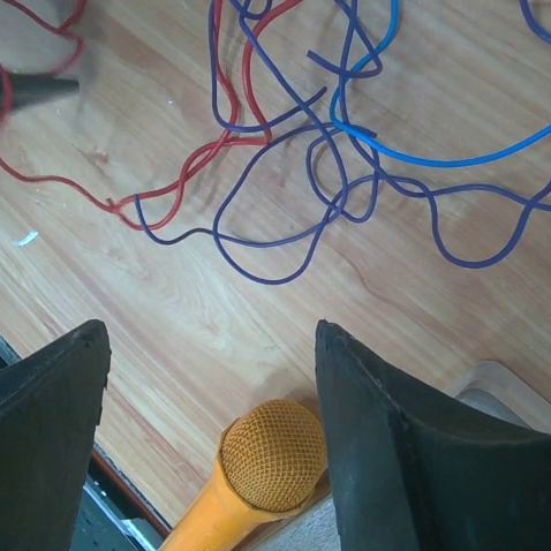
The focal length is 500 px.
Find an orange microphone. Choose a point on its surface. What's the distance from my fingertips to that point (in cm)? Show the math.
Where the fingertips would meet: at (205, 333), depth ≈ 14.9 cm
Orange microphone: at (269, 467), depth ≈ 20.9 cm
Ahead = object depth − fingertip depth = 20.9 − 14.9 = 6.0 cm
Right of the fingertips ≈ 2.4 cm
Down from the fingertips ≈ 6.4 cm
Distance = √(ahead² + right² + down²) = √(6.0² + 2.4² + 6.4²) = 9.1 cm
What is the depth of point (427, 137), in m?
0.17
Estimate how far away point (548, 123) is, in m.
0.15
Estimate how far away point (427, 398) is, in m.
0.09
